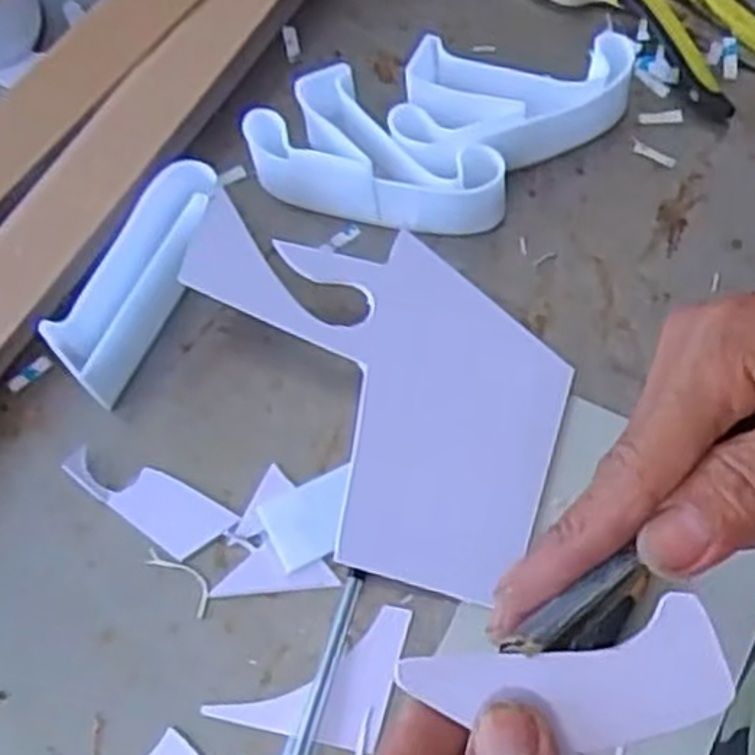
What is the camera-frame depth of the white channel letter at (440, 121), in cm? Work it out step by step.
Opposite edges: (240, 123), (625, 113)
Real size parallel to the image plane ~ 21.1 cm
Apparent size = sqrt((625 - 240)**2 + (123 - 113)**2) = 385 px
Focal length ~ 1000 px
Distance = focal length * real size / apparent size = 1000 * 21.1 / 385 = 54.8 cm
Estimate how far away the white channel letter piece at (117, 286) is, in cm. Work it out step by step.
Opposite edges: (208, 165), (74, 378)
Real size parallel to the image plane ~ 13.1 cm
Apparent size = sqrt((208 - 74)**2 + (378 - 165)**2) = 252 px
Distance = focal length * real size / apparent size = 1000 * 13.1 / 252 = 52.0 cm
